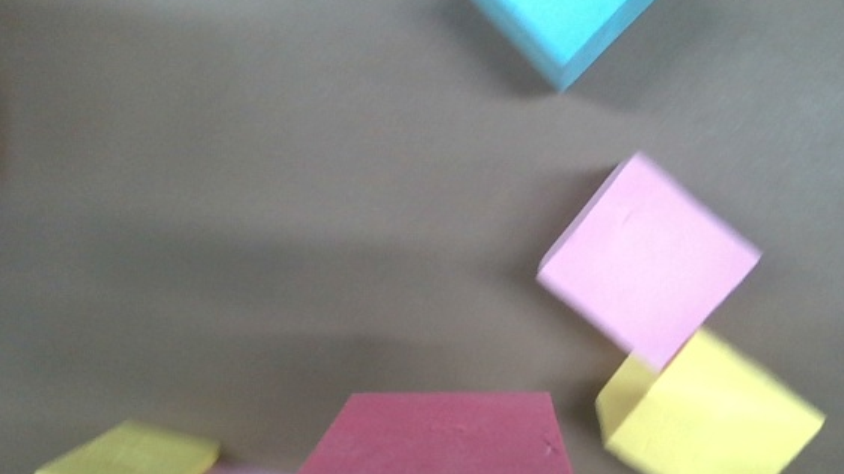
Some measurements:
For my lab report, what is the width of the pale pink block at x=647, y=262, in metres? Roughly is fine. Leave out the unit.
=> 0.06
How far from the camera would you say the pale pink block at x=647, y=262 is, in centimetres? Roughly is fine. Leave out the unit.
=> 22
